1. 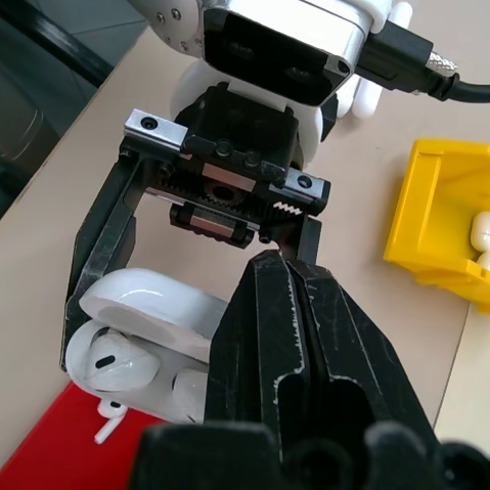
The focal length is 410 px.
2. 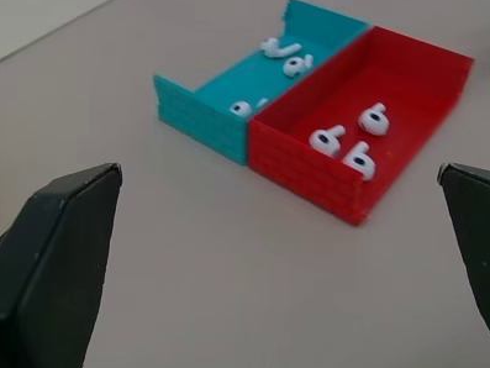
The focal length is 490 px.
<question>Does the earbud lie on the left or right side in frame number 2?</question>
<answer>Right</answer>
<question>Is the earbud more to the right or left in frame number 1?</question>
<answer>Left</answer>
